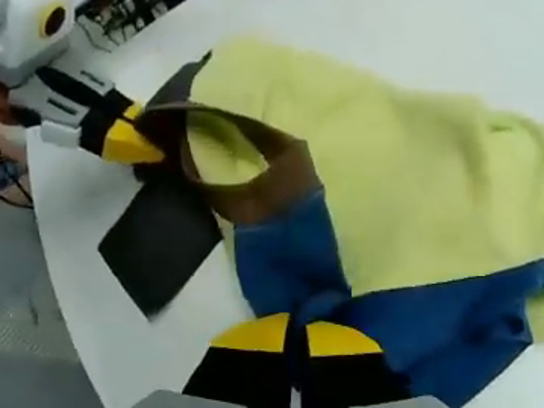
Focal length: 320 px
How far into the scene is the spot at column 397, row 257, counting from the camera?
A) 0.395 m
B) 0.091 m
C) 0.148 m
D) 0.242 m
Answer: C)
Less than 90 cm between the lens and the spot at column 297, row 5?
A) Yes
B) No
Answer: A)
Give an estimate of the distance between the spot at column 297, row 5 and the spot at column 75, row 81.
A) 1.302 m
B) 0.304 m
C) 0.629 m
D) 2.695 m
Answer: B)
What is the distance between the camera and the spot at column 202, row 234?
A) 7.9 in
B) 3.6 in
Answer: A)
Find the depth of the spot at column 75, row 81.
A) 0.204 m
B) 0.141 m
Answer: A)
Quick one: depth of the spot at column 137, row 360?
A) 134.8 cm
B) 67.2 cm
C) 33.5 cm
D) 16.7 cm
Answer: D)
